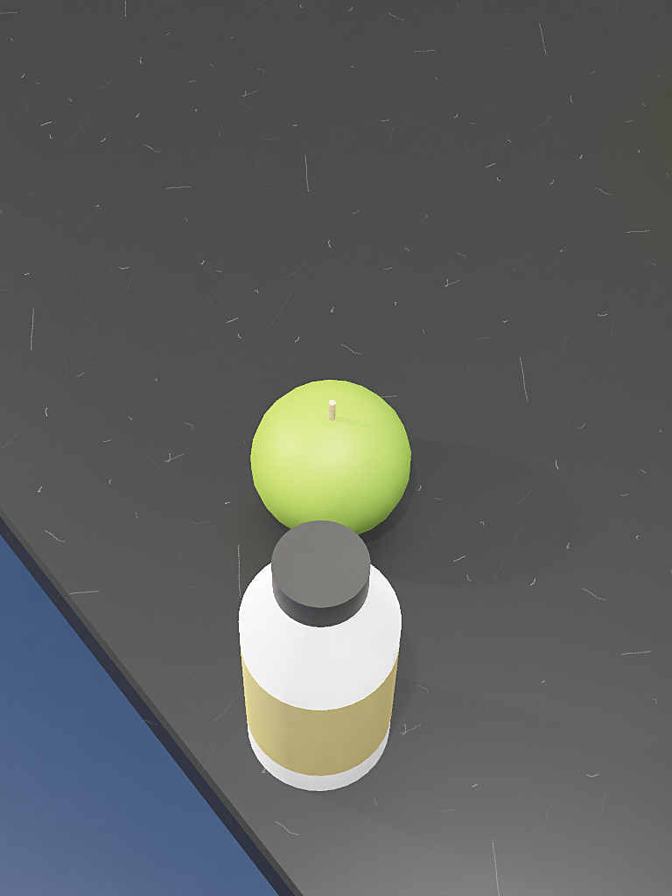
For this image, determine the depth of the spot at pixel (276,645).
465 mm
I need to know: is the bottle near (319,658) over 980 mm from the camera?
no
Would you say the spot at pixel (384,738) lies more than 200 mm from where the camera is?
yes
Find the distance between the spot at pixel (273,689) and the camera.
476 mm
